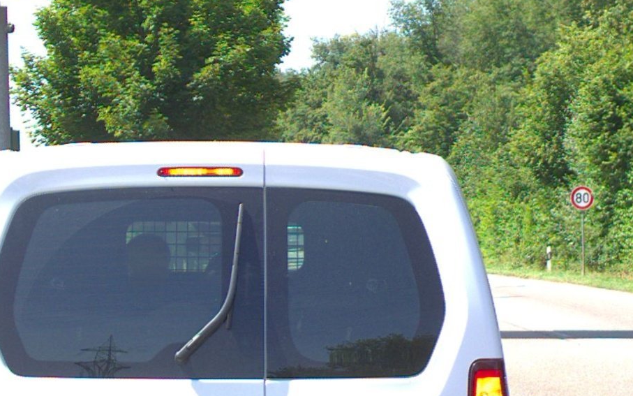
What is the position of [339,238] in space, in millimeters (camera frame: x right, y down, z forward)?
(77, 136, 8095)

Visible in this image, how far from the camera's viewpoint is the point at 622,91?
2813 inches

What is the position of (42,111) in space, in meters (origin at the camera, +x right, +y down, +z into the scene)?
(-5.70, -1.79, 49.70)

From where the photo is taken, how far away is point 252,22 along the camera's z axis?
48973 millimetres

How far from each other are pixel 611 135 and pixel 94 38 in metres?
26.0

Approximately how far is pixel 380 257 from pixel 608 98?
65.6 meters

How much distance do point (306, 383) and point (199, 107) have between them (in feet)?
138

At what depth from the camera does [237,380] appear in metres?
6.55

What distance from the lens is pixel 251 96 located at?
165 ft

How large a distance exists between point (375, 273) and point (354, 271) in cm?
162

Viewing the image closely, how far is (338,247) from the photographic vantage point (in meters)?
8.32

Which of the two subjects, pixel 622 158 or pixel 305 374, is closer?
pixel 305 374

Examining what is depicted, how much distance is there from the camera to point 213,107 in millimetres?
48302

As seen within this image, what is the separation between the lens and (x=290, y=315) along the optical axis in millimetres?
6663

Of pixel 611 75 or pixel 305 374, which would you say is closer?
pixel 305 374

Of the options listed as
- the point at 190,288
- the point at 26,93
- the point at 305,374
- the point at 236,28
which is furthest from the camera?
the point at 236,28

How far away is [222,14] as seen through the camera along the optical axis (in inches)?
1895

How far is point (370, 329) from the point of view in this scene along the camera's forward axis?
820cm

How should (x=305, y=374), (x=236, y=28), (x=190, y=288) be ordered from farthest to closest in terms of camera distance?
1. (x=236, y=28)
2. (x=190, y=288)
3. (x=305, y=374)

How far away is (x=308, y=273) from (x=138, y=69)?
139 feet

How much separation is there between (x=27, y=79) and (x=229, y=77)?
690cm

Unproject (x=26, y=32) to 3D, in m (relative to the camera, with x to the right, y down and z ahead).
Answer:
(-5.08, -2.87, 41.95)

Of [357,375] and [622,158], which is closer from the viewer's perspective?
[357,375]
